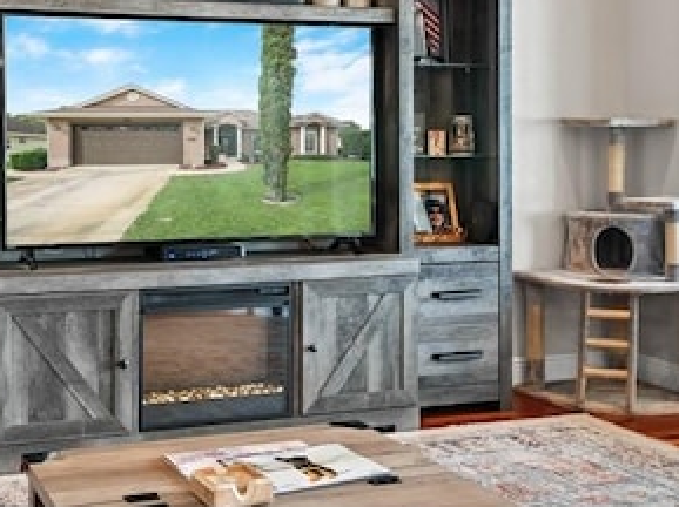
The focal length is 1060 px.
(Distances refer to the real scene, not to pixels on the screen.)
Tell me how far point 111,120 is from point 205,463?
5.91 ft

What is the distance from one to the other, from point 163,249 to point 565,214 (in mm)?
1934

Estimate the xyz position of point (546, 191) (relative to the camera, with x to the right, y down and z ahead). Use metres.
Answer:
(0.93, -0.29, 4.91)

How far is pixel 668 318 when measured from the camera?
4.84m

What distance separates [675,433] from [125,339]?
2.11 m

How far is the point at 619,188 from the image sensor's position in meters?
4.82

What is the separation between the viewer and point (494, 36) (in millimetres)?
4382

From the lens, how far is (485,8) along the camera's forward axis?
4443mm

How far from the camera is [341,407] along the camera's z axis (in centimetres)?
403

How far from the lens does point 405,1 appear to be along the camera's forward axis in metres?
4.16

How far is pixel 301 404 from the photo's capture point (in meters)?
3.95

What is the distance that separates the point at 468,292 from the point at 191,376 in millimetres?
1228

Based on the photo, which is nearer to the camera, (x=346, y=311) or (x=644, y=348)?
(x=346, y=311)

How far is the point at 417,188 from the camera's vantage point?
4.60 meters

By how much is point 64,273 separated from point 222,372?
69cm

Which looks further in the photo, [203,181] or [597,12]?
[597,12]

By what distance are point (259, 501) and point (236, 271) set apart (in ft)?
5.71

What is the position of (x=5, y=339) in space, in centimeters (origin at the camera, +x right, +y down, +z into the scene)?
(-111, 29, 345)

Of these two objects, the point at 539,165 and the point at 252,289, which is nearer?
the point at 252,289

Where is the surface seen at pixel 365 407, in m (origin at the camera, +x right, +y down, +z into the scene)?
(0.09, 0.57, 4.07)

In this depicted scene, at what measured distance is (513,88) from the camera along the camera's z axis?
15.4 feet
